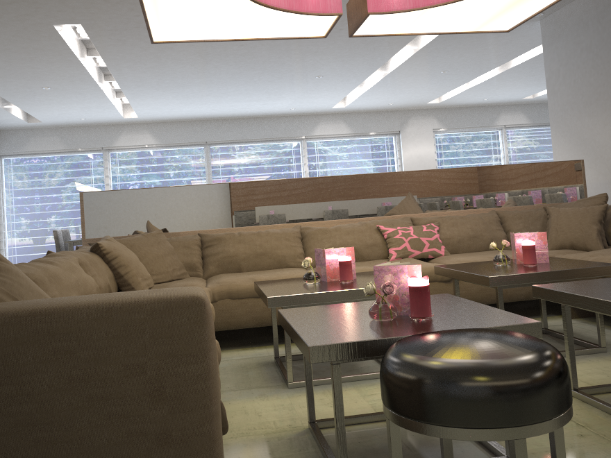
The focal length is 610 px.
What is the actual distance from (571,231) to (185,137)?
781 cm

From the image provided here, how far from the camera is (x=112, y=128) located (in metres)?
10.4

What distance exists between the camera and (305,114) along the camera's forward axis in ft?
35.9

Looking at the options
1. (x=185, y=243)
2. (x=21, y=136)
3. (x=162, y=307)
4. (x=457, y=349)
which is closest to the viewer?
(x=162, y=307)

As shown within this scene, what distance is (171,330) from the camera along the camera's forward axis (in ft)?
3.80

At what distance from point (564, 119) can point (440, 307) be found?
4.48 metres

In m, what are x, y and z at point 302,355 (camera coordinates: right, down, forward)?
(-0.02, 0.65, 3.24)

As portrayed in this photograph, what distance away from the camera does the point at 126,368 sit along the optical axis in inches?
44.9

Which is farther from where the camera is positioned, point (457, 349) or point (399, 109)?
point (399, 109)

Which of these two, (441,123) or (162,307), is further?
(441,123)

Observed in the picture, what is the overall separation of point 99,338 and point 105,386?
9 centimetres

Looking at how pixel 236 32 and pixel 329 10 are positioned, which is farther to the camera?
pixel 236 32

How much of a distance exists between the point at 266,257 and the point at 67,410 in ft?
9.54

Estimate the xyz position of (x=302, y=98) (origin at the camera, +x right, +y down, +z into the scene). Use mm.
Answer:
(-47, -2009, 9357)

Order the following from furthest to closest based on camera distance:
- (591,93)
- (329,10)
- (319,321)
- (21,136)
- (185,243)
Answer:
(21,136), (591,93), (185,243), (329,10), (319,321)

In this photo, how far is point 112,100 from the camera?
335 inches

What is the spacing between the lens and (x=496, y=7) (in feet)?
11.9

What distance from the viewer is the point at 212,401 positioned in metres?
1.20

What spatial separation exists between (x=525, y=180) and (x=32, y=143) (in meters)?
8.40

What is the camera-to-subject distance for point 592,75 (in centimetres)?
538

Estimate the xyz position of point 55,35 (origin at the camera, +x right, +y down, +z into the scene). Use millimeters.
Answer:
(-2247, -1731, 5327)

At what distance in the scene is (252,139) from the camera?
10.8 meters

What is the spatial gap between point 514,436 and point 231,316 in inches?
93.9
